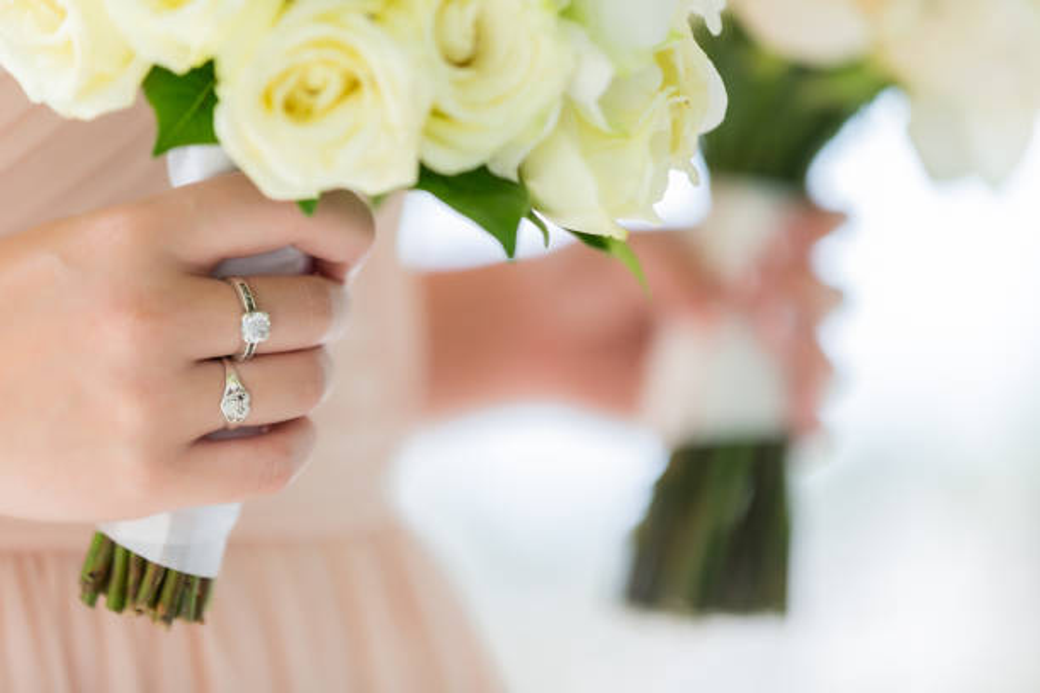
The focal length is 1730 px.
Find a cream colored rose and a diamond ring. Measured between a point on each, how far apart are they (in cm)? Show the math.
Cream colored rose: at (627, 143), depth ≈ 42.3 cm
Diamond ring: at (250, 320), depth ≈ 43.8 cm
Difference in the image plane ≈ 10.4 cm
Depth difference = 43.8 − 42.3 = 1.5 cm
Total distance = √(difference in the image plane² + depth difference²) = √(10.4² + 1.5²) = 10.5 cm
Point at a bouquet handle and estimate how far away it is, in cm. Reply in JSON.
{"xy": [186, 534], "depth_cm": 46.3}
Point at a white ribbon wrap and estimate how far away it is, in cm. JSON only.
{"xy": [197, 523], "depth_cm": 46.5}
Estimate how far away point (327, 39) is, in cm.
38.9
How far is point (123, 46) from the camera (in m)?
0.401
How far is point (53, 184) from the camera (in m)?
0.511
